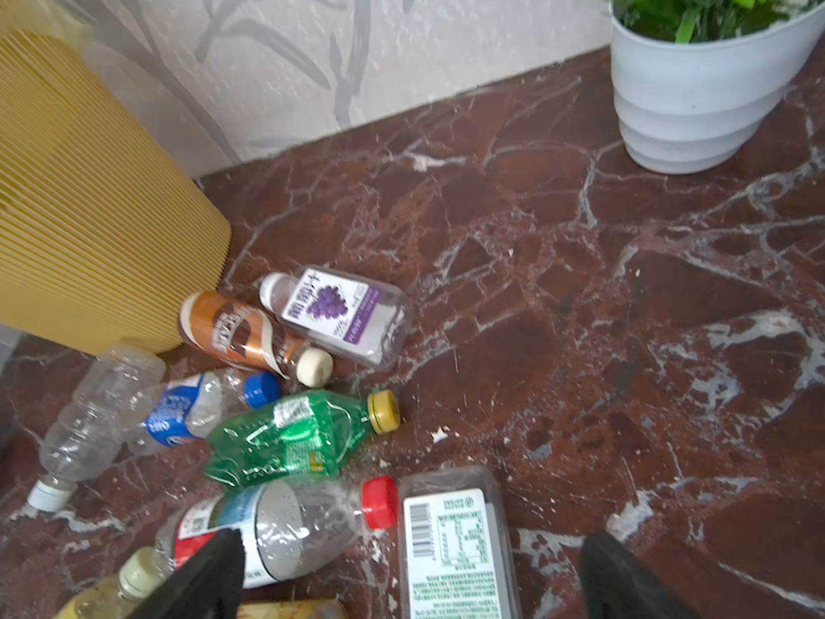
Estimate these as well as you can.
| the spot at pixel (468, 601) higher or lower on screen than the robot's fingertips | Lower. |
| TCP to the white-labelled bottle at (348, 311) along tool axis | 10 inches. |
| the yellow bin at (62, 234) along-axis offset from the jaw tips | 11 inches. |
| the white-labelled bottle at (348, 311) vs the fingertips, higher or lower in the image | Higher. |
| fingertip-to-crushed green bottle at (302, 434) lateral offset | Left by 3 inches. |
